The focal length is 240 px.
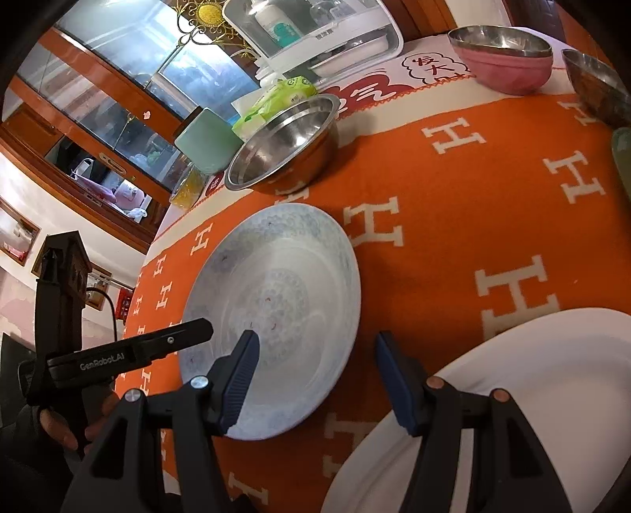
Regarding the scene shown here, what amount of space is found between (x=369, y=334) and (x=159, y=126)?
0.816 meters

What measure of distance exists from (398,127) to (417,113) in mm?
31

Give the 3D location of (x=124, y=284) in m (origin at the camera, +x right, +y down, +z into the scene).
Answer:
(-1.289, 0.085, 1.239)

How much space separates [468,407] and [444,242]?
0.324 feet

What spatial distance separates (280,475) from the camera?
11.9cm

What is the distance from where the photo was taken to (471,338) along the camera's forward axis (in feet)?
0.333

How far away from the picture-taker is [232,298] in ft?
0.694

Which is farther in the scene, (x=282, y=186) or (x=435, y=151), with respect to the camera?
(x=282, y=186)

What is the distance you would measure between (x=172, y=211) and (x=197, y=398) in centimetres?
63.9

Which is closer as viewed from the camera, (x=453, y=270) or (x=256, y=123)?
(x=453, y=270)

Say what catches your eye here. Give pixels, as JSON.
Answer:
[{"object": "dark steel bowl", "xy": [599, 87]}, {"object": "plain white plate", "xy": [524, 394]}, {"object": "pink bowl", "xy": [508, 63]}]

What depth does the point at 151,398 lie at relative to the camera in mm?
65

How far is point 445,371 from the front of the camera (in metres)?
0.087

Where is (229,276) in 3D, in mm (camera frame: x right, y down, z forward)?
(-83, 4, 220)

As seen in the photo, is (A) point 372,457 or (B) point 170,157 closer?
(A) point 372,457

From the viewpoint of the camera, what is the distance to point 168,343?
0.141 meters

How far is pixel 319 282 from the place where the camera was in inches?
6.36

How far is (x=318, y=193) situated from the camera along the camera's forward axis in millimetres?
219
